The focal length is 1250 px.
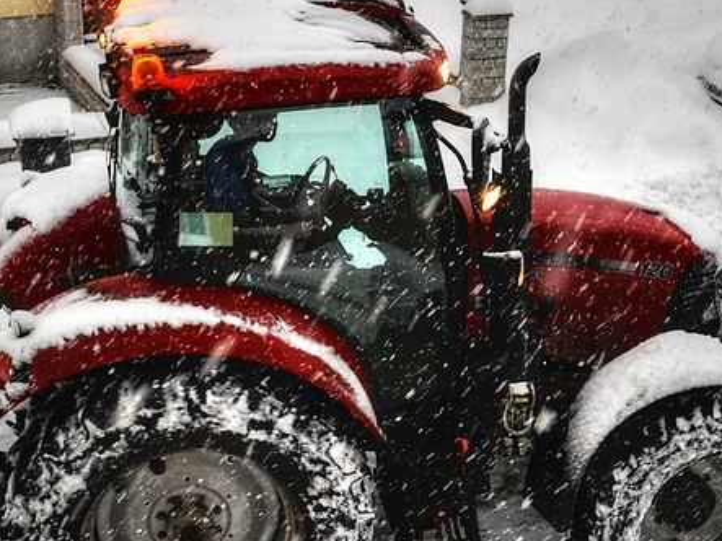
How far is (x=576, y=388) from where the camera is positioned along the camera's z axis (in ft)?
17.0

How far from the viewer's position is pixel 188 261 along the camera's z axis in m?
4.55

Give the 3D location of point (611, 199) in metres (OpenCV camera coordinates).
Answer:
(1.14, -0.32, 5.57)

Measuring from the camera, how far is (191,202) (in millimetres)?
4480

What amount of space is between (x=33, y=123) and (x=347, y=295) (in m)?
4.70

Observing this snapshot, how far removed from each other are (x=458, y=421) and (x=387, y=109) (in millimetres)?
1243

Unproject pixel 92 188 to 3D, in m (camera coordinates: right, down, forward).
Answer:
(-1.20, -0.37, 5.83)

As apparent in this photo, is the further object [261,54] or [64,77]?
[64,77]

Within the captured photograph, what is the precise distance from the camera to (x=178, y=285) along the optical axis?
4.55 m

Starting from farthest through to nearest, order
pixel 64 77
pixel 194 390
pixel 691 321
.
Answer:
pixel 64 77, pixel 691 321, pixel 194 390

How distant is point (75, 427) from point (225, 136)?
3.67 feet

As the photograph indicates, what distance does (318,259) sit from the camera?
4.62 m

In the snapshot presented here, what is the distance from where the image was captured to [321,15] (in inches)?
193

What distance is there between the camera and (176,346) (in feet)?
14.3

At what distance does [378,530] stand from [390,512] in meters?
0.77

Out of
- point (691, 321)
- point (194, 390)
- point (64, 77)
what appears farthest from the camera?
point (64, 77)

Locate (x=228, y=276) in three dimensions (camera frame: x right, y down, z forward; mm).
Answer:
(-466, 21, 4575)

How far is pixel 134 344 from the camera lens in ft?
14.3

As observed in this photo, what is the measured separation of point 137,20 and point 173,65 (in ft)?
1.98

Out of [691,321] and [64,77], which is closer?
[691,321]

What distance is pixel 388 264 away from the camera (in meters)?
4.70

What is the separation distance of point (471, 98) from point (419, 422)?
6.74 m
